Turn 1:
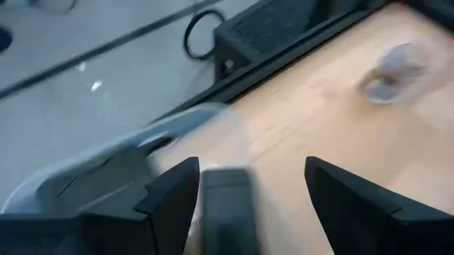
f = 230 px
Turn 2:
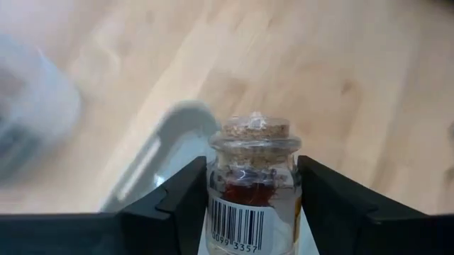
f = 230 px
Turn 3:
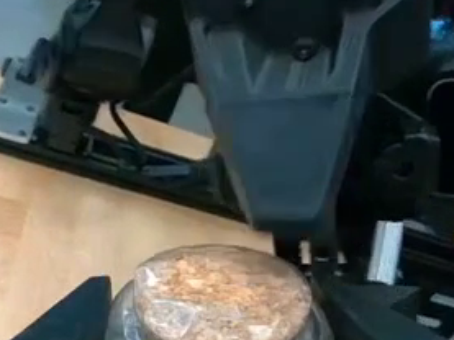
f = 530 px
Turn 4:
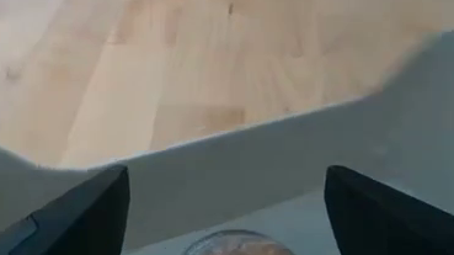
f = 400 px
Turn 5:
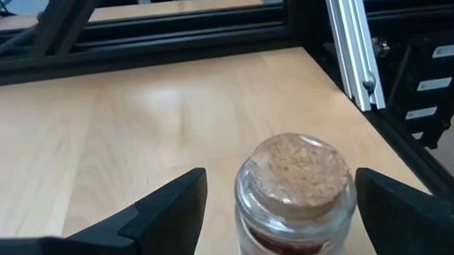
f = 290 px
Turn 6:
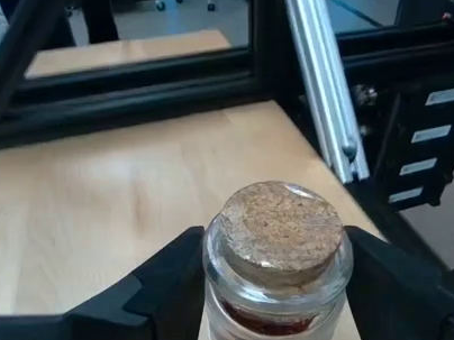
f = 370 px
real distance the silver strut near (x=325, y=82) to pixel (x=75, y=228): 176 millimeters
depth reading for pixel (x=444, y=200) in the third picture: 190 millimeters
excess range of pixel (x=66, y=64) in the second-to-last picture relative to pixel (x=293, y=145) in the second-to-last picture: 162 millimeters
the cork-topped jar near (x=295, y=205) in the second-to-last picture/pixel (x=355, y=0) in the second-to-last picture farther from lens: Pixel (x=355, y=0) in the second-to-last picture
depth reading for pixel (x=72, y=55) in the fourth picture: 252 millimeters
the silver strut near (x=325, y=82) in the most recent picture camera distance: 236 millimeters
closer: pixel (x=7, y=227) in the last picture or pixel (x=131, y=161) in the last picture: Pixel (x=7, y=227) in the last picture
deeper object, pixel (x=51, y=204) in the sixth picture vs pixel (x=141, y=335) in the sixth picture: Pixel (x=51, y=204) in the sixth picture
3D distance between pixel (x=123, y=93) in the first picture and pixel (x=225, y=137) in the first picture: 1159 millimeters
